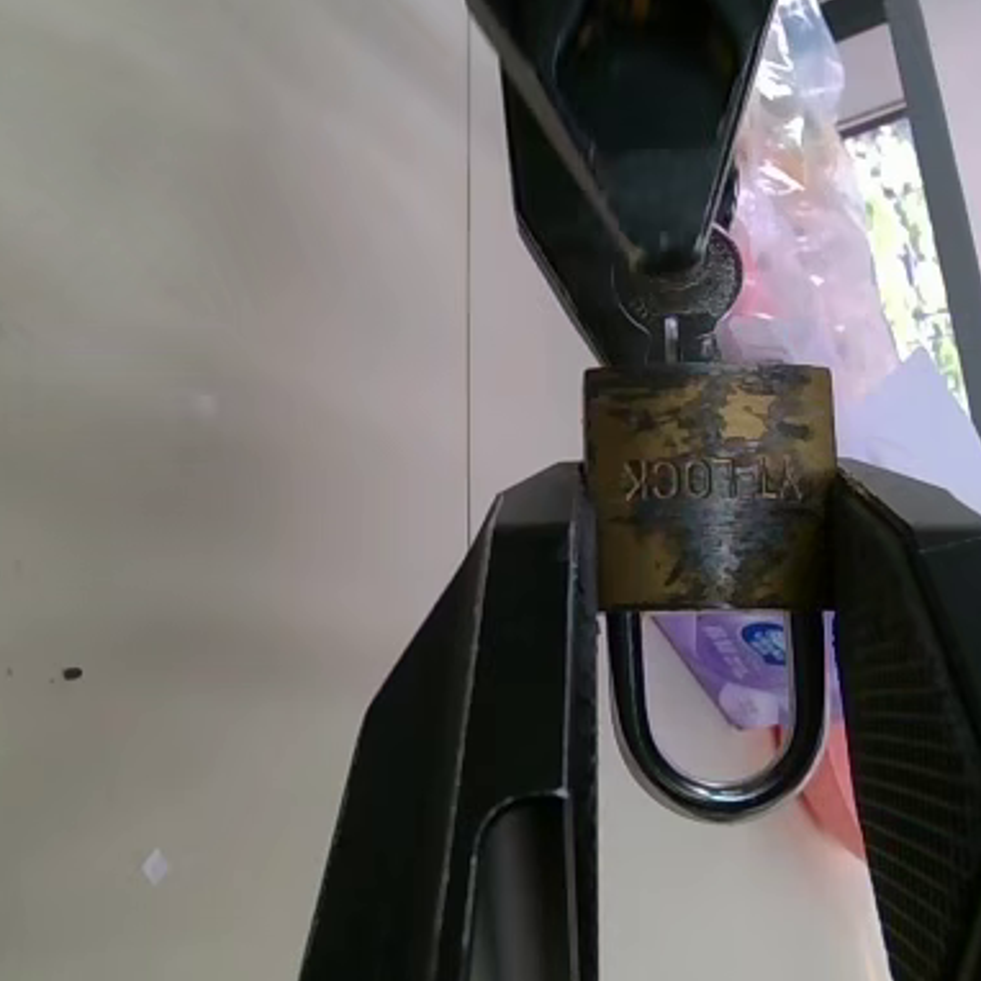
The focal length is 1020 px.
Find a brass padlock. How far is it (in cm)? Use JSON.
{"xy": [710, 455], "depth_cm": 9.8}
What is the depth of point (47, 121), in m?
0.209
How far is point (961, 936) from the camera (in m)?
0.063
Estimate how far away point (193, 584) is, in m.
0.208
